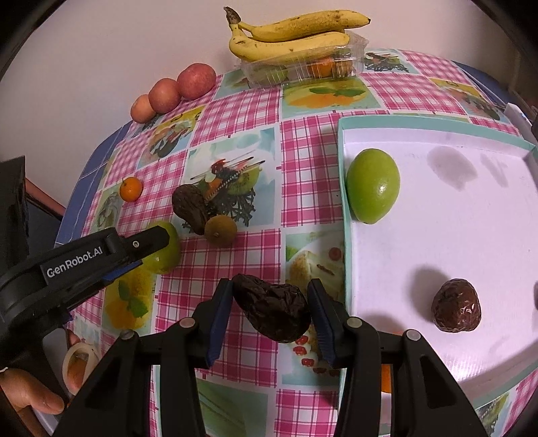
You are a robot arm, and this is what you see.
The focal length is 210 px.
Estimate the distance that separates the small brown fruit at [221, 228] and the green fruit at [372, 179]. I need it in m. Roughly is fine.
0.11 metres
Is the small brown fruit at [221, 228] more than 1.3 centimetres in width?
yes
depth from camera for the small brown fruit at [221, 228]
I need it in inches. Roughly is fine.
6 inches
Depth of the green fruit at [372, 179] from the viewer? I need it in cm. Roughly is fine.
11 centimetres
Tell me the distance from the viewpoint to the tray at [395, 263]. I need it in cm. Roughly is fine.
12 centimetres
